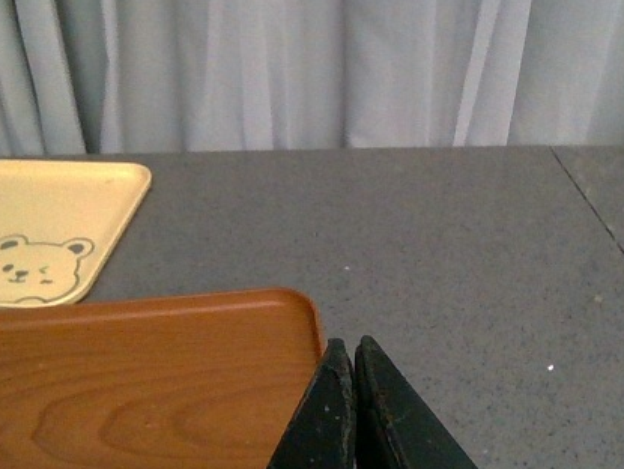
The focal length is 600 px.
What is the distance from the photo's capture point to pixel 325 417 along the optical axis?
0.08 meters

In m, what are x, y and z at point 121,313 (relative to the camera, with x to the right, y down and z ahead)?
(-0.145, 0.060, 0.455)

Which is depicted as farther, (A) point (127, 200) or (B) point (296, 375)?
(A) point (127, 200)

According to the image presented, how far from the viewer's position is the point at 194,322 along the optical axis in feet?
1.48

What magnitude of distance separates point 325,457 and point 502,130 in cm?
64.9

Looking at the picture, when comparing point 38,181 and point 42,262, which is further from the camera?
point 38,181

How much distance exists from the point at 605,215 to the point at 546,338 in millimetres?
200

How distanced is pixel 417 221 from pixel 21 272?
0.35 m

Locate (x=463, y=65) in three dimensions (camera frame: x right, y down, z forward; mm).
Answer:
(157, -176, 618)

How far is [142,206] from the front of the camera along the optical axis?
592mm

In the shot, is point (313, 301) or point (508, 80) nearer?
point (313, 301)

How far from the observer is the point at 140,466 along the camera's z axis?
351 mm

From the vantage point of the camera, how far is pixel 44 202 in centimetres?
59.6

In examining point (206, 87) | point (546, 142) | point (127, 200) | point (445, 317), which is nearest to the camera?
point (445, 317)

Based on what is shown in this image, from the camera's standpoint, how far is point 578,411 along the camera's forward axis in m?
0.38

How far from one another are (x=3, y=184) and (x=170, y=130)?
18.7 centimetres

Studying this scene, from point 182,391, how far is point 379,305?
0.16 m

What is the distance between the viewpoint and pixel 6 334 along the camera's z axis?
0.44 m

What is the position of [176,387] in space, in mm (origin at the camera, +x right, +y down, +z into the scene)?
(-90, 101, 399)

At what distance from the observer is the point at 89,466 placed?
1.156ft

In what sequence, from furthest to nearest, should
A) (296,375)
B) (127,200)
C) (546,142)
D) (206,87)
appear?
1. (546,142)
2. (206,87)
3. (127,200)
4. (296,375)

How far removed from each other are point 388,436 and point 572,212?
559mm

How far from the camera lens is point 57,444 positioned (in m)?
0.36
